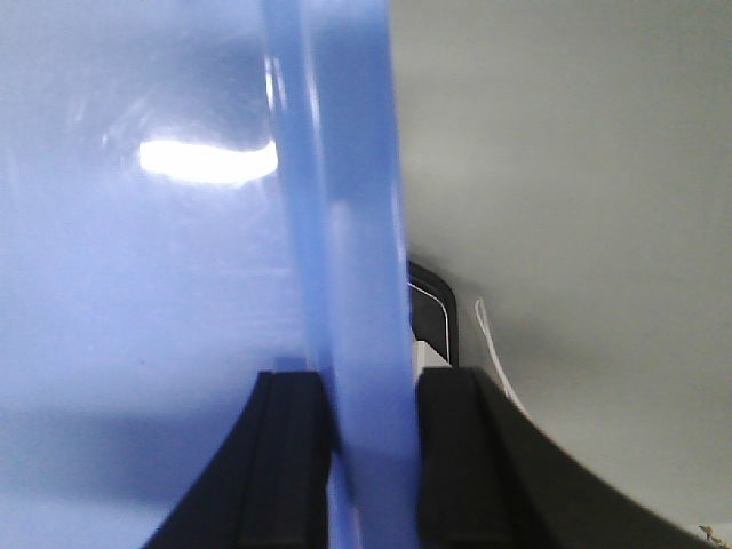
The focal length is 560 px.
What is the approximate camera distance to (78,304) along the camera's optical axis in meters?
0.140

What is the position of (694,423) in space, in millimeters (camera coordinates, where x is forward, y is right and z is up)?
(1067, 615, -315)

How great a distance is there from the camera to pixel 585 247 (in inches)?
37.54

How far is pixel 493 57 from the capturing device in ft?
3.152

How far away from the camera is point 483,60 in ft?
3.163

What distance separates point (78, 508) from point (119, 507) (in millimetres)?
11

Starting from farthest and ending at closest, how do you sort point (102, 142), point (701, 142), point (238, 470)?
1. point (701, 142)
2. point (102, 142)
3. point (238, 470)

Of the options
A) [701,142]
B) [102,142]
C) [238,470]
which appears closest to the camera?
[238,470]

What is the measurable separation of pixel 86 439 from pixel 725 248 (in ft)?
3.653

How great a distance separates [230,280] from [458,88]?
2.951ft

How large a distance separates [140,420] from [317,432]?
2.90 inches

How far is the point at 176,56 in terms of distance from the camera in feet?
0.410

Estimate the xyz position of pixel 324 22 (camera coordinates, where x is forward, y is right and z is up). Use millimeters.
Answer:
(95, -7, 39)

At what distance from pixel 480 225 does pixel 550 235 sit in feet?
0.380

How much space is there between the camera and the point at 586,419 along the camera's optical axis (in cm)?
103.7

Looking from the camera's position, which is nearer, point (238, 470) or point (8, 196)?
point (238, 470)

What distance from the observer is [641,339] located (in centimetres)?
97.5

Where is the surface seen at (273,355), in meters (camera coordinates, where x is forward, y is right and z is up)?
(0.141, -0.023, -0.025)

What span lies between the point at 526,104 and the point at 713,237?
1.335 ft

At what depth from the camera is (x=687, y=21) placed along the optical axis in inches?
37.45

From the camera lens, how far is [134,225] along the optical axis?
0.440 ft

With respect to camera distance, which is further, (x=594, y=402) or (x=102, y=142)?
(x=594, y=402)

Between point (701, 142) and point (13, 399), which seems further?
point (701, 142)
